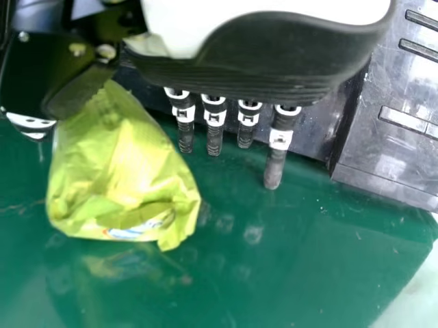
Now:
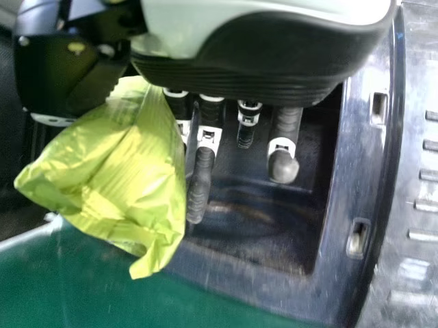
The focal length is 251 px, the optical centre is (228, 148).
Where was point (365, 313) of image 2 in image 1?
[353, 132]
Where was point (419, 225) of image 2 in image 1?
[407, 42]
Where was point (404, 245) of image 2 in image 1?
[392, 59]
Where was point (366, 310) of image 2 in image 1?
[355, 129]
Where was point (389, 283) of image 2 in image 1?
[378, 99]
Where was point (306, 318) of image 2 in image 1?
[292, 148]
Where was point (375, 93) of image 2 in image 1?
out of view
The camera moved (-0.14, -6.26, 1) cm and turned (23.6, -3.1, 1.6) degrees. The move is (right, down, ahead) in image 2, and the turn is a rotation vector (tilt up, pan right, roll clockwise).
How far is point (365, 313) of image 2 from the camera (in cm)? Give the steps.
In image 1: (353, 132)
Lens distortion: too large to triangulate
Depth by eye: about 12.7 cm
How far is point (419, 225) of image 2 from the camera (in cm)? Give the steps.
In image 1: (407, 42)
Lens distortion: too large to triangulate
Depth by eye: about 11.8 cm
